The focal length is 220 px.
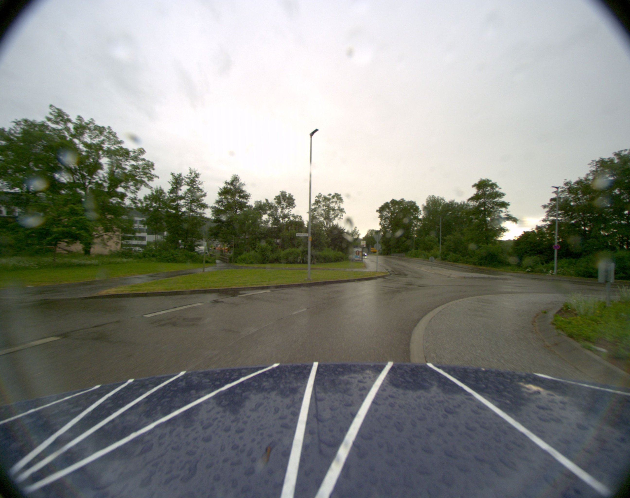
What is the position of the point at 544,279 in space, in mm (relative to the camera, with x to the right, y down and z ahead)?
(19961, 2442, 19370)

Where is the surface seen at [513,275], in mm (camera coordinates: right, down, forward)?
(19955, 2477, 22418)

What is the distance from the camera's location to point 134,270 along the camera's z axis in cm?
1722

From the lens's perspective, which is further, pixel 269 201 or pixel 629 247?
pixel 269 201

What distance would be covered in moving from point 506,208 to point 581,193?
7.17 meters

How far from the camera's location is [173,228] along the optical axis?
32.1 metres

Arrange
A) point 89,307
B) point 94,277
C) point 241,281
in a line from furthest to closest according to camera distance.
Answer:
point 94,277 > point 241,281 > point 89,307

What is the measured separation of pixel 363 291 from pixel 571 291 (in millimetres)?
11790

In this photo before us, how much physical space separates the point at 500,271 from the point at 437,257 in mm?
17395

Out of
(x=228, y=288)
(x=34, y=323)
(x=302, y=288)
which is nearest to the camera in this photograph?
(x=34, y=323)

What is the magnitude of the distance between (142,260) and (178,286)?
19538mm

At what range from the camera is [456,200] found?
61.2m

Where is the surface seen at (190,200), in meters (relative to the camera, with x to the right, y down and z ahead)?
(-17.92, -7.17, 31.50)

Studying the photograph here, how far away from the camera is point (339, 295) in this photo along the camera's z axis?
934 centimetres

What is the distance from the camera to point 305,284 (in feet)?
36.6

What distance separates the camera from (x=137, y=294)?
28.2ft

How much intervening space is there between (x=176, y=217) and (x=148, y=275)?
16.7m

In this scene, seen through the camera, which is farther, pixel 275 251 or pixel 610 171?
pixel 275 251

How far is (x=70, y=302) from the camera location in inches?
314

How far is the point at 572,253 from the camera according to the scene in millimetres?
24268

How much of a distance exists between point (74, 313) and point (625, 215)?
35308mm

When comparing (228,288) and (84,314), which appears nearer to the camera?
(84,314)

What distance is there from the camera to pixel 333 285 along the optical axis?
38.9ft
